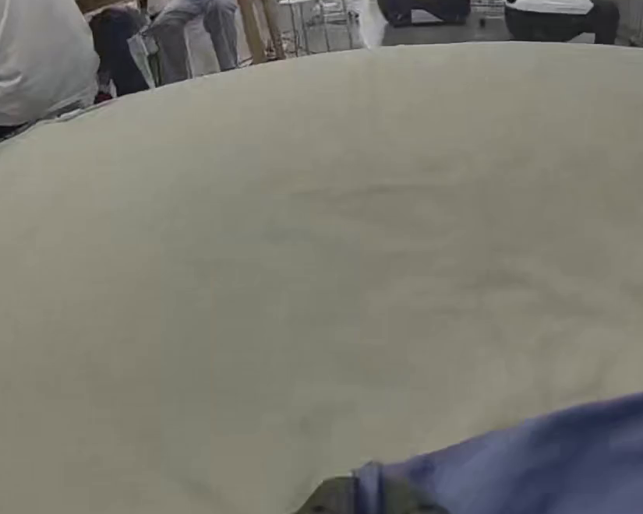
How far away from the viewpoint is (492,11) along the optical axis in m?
2.92

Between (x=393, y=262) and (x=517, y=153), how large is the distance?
0.19m

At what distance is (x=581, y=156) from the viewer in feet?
1.16

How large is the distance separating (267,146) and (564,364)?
0.36 meters

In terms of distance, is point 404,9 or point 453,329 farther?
point 404,9

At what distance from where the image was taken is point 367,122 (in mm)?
465

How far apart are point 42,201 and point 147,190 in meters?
0.18

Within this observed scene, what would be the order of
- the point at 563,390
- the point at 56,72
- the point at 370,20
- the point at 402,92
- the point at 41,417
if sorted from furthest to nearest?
the point at 370,20, the point at 56,72, the point at 402,92, the point at 41,417, the point at 563,390

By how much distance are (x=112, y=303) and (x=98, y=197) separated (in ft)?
0.66

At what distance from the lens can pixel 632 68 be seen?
563mm

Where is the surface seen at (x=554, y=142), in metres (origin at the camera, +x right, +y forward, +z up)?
(0.220, 0.380, 0.114)

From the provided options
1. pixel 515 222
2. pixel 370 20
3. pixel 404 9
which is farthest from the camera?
pixel 370 20

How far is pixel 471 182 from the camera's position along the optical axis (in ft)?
1.12

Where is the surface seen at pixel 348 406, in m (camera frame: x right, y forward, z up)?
(0.012, 0.203, -0.071)

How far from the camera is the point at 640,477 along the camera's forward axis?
130 millimetres

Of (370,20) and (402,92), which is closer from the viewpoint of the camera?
(402,92)

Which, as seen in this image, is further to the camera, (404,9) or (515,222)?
(404,9)

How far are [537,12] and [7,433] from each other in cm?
286.3

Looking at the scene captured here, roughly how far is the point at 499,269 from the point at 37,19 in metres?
1.32

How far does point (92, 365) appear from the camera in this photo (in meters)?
0.25

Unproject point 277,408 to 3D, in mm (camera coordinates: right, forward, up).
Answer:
(-22, 209, -74)

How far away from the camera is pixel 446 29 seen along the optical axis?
114.61 inches

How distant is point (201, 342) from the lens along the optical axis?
0.25 m
